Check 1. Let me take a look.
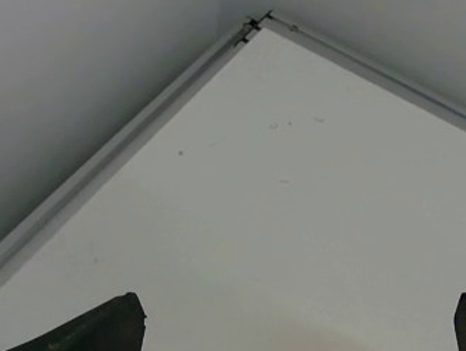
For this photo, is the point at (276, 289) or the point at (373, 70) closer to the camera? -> The point at (276, 289).
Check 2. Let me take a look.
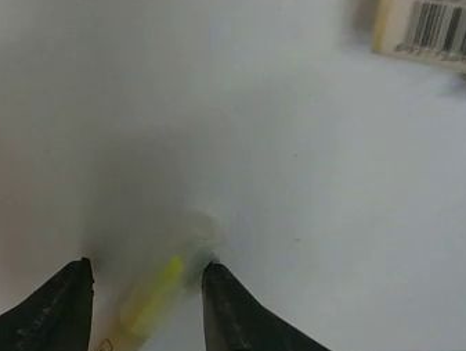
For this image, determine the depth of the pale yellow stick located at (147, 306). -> 6.0 inches.
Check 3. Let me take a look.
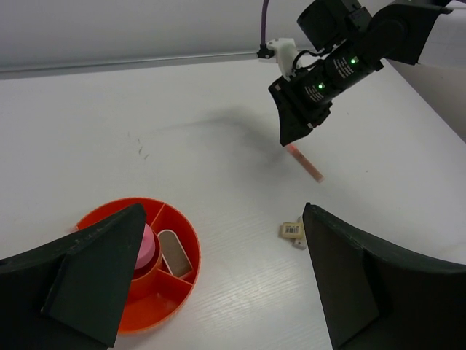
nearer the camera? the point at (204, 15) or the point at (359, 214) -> The point at (359, 214).
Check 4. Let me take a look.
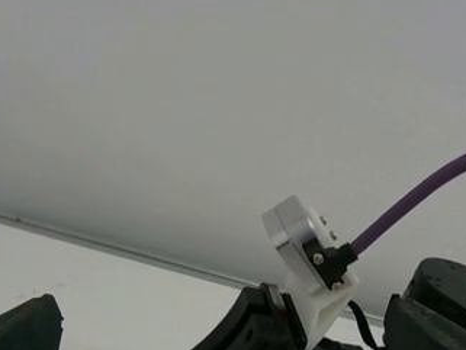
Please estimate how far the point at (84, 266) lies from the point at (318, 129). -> 14.3 inches.
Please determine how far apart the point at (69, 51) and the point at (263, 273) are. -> 16.7 inches.
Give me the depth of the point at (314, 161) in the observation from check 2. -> 5.1 inches.
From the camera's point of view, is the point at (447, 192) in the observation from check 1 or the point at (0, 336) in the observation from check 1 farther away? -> The point at (447, 192) in the observation from check 1.
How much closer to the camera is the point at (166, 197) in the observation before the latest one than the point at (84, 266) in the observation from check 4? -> 11.1 inches.
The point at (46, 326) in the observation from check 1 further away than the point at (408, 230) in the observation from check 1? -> No.
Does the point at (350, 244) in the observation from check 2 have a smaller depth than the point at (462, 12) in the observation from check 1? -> Yes.
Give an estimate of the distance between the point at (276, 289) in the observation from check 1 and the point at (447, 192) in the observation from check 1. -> 8.6 inches.
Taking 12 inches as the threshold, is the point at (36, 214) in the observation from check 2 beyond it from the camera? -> No.
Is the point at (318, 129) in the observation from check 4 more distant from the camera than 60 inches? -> No.
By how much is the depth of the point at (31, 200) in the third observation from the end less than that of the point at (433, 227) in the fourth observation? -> 27.7 inches.
